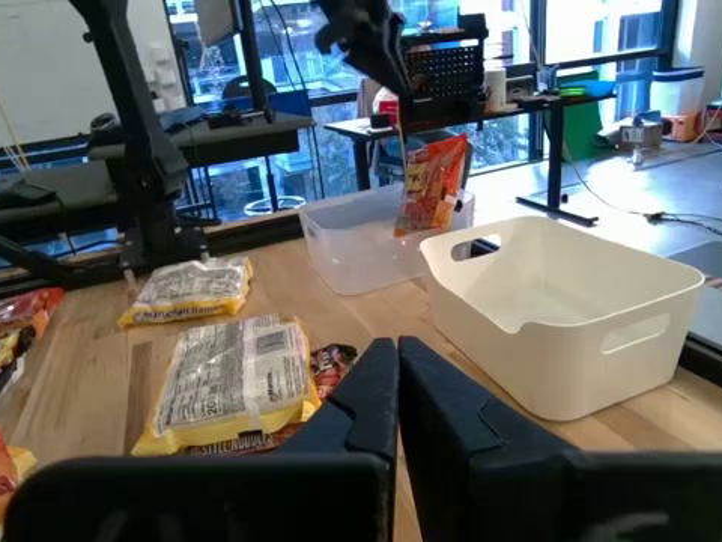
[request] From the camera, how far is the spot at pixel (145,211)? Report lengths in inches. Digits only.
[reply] 26.2
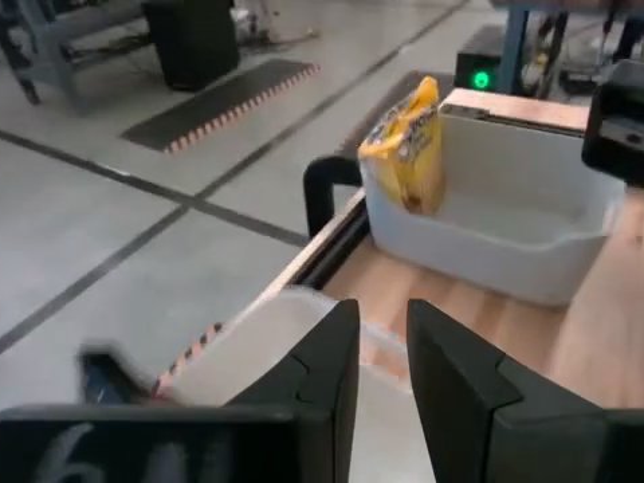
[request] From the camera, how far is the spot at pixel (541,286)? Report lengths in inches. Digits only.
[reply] 12.4
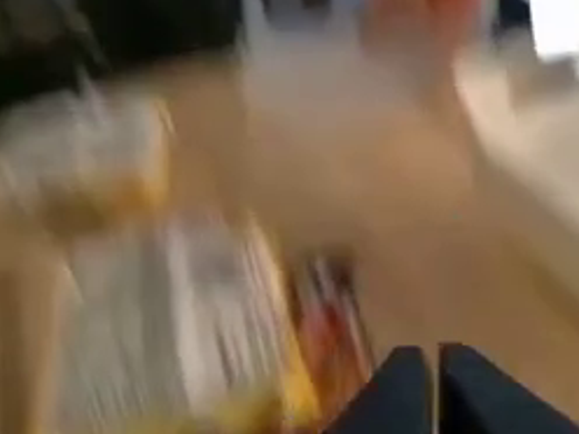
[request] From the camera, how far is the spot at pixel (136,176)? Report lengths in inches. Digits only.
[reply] 20.6
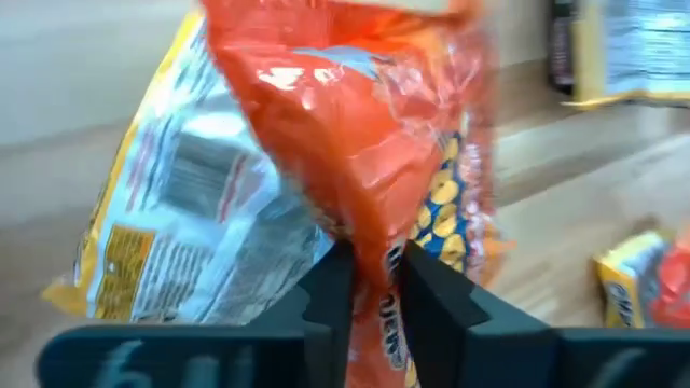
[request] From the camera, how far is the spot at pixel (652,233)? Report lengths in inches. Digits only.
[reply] 10.7
